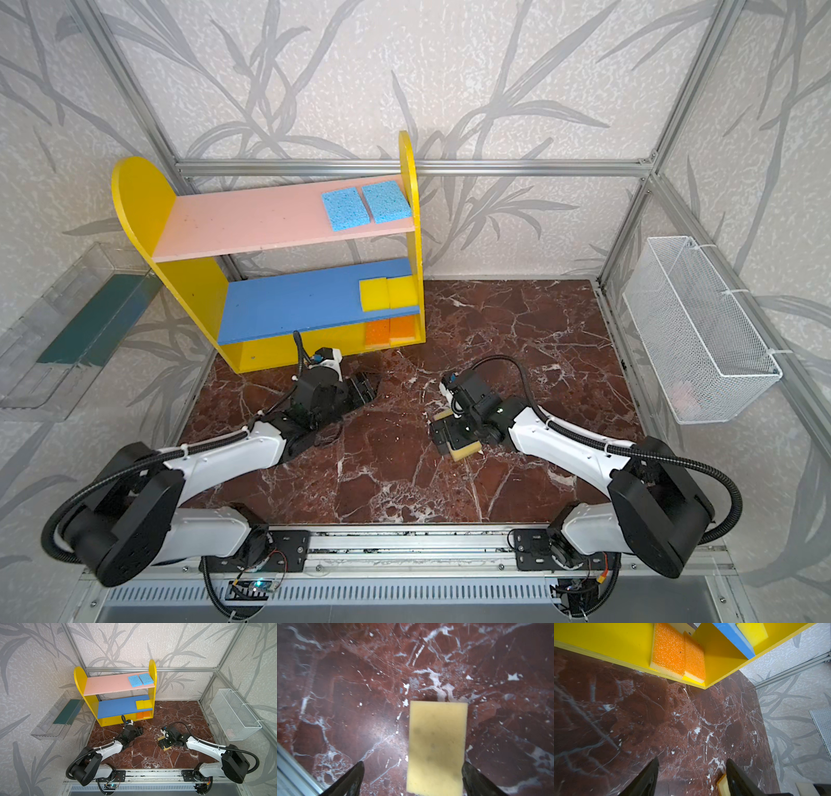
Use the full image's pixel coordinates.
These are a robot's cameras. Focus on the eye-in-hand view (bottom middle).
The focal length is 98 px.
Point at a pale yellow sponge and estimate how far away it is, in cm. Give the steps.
Location: (436, 745)
Edge pixels: (408, 747), (464, 750)
Apparent span = √((464 − 408)² + (750 − 747)²) = 56 px
True span ≈ 6.9 cm
Distance = focal length × true span ÷ apparent span = 98 × 6.9 ÷ 56 = 12.1 cm
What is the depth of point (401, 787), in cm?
15.6
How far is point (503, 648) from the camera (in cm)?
12.3
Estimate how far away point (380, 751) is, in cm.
16.5
